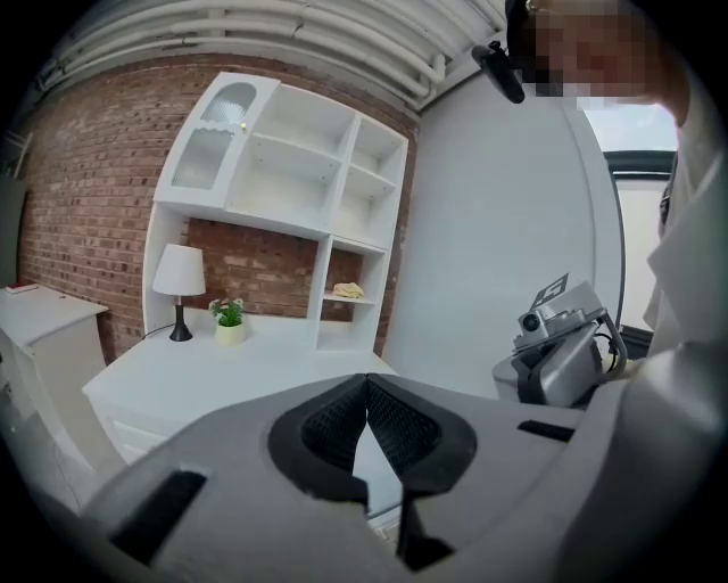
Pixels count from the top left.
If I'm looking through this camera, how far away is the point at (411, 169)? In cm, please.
115.6 centimetres
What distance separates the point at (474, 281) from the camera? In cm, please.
72.3 centimetres
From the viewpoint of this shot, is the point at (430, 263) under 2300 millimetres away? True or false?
True
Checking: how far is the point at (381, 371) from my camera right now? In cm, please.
65.8 centimetres
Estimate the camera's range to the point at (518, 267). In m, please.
0.552 metres
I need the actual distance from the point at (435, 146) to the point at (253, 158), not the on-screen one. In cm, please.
119.2 centimetres
